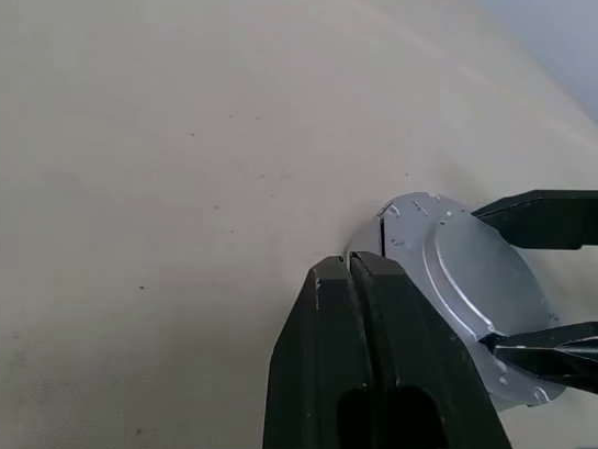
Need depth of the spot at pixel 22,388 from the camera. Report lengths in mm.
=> 104 millimetres
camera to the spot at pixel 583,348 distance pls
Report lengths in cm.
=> 13.5 centimetres
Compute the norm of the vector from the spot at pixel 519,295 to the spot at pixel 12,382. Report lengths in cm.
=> 17.4 centimetres
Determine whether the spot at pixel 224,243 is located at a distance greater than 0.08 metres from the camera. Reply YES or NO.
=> YES
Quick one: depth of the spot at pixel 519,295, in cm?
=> 17.5 centimetres
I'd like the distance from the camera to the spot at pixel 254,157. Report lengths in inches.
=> 7.7 inches
